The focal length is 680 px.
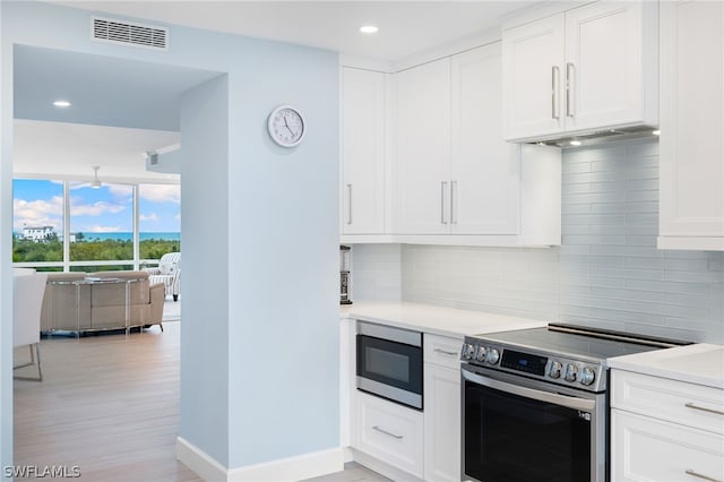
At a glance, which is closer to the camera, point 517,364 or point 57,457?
point 517,364

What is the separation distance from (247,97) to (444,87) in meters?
1.14

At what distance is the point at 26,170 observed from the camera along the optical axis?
39.4 ft

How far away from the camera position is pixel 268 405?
3873 mm

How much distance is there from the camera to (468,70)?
12.4ft

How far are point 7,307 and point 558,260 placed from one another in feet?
9.05

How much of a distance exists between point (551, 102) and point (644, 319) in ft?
3.71

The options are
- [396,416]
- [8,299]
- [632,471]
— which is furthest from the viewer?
[396,416]

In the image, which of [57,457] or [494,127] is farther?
[57,457]

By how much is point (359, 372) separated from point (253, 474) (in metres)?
0.83

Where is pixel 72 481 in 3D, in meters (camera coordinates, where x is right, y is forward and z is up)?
(-1.69, 3.95, -1.40)

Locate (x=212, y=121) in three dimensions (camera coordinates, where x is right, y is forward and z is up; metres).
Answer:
(-0.86, 3.88, 0.68)

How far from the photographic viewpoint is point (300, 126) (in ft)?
12.9

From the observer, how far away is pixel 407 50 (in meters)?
4.06

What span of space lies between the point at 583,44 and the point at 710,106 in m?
0.64

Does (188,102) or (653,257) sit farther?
(188,102)

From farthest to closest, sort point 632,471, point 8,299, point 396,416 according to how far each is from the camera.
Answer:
point 396,416 → point 8,299 → point 632,471

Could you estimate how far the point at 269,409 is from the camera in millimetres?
3879

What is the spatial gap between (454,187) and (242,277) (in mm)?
1302

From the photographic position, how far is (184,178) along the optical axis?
4223 millimetres

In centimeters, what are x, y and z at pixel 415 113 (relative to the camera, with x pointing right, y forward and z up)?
(33, 417, 78)

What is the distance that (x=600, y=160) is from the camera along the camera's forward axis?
3418 mm

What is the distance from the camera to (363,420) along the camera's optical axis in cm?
407
